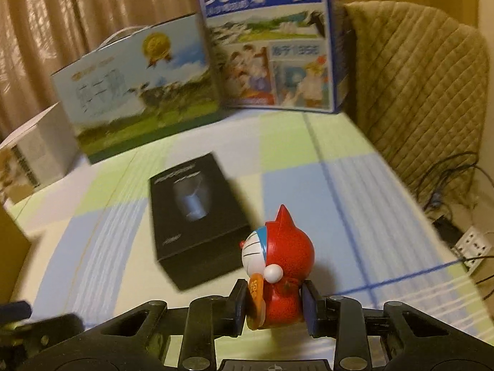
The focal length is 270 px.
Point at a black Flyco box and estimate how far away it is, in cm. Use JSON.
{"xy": [196, 221], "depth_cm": 20.6}
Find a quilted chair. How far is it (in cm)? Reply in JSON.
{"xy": [419, 92], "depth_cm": 46.8}
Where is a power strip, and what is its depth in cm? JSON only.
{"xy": [472, 242], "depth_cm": 46.6}
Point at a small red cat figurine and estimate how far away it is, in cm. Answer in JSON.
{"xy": [280, 260], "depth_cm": 13.5}
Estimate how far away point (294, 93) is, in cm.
40.4
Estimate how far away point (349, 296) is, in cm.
19.3
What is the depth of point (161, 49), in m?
0.324
